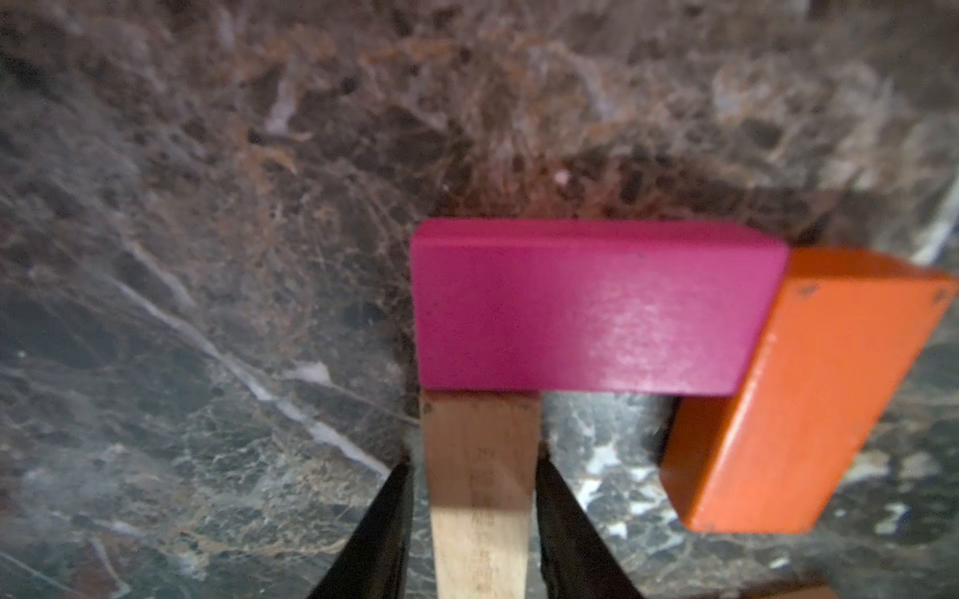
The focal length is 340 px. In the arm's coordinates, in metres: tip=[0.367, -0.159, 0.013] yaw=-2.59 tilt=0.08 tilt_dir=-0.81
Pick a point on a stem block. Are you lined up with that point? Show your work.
Stem block: pixel (480, 492)
Going straight down, the gripper lands at: (471, 480)
Error right in the picture: about 0.002 m
Error up in the picture: about 0.013 m (measured parallel to the ground, though from here the point appears below the landing spot)
Picture right, in the arm's axes = (cos(yaw), sin(yaw)) = (cos(-2.59), sin(-2.59)) = (-0.852, -0.524)
Picture up, in the arm's axes = (-sin(yaw), cos(yaw)) = (0.524, -0.852)
Move = error right * picture right + error up * picture up = 0.002 * (-0.852, -0.524) + 0.013 * (0.524, -0.852) = (0.005, -0.012) m
Target = tip + move = (0.367, -0.159) + (0.005, -0.012) = (0.372, -0.171) m
Distance to move = sqrt(0.005^2 + (-0.012)^2) = 0.013 m
Lined up (within 0.02 m)? 0.013 < 0.02, so yes
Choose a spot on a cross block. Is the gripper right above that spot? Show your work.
Cross block: pixel (587, 306)
Going straight down, the gripper lands at: (471, 480)
Error right in the picture: about 0.021 m
Error up in the picture: about 0.059 m
Picture right, in the arm's axes = (cos(yaw), sin(yaw)) = (cos(-2.59), sin(-2.59)) = (-0.852, -0.524)
Picture up, in the arm's axes = (-sin(yaw), cos(yaw)) = (0.524, -0.852)
Move = error right * picture right + error up * picture up = 0.021 * (-0.852, -0.524) + 0.059 * (0.524, -0.852) = (0.013, -0.061) m
Target = tip + move = (0.367, -0.159) + (0.013, -0.061) = (0.380, -0.220) m
Distance to move = sqrt(0.013^2 + (-0.061)^2) = 0.062 m
Lined up (within 0.02 m)? 0.062 >= 0.02, so no
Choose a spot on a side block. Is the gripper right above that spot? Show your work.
Side block: pixel (809, 394)
Going straight down, the gripper lands at: (471, 480)
Error right in the picture: about 0.064 m
Error up in the picture: about 0.041 m
Picture right, in the arm's axes = (cos(yaw), sin(yaw)) = (cos(-2.59), sin(-2.59)) = (-0.852, -0.524)
Picture up, in the arm's axes = (-sin(yaw), cos(yaw)) = (0.524, -0.852)
Move = error right * picture right + error up * picture up = 0.064 * (-0.852, -0.524) + 0.041 * (0.524, -0.852) = (-0.033, -0.068) m
Target = tip + move = (0.367, -0.159) + (-0.033, -0.068) = (0.334, -0.227) m
Distance to move = sqrt((-0.033)^2 + (-0.068)^2) = 0.076 m
Lined up (within 0.02 m)? 0.076 >= 0.02, so no
